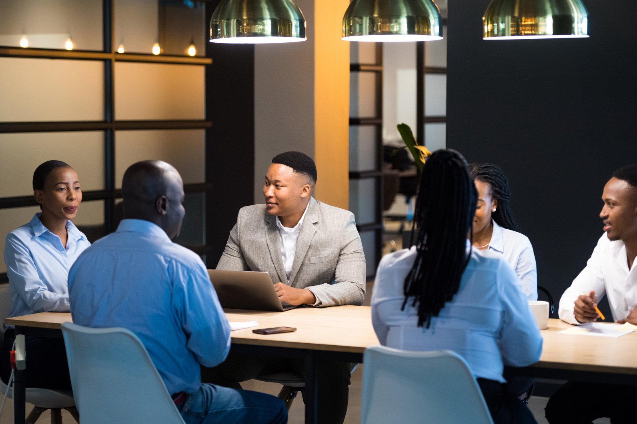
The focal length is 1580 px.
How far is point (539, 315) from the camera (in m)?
5.348
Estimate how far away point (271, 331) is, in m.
5.248
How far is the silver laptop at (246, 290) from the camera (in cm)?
594.7
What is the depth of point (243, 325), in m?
5.429
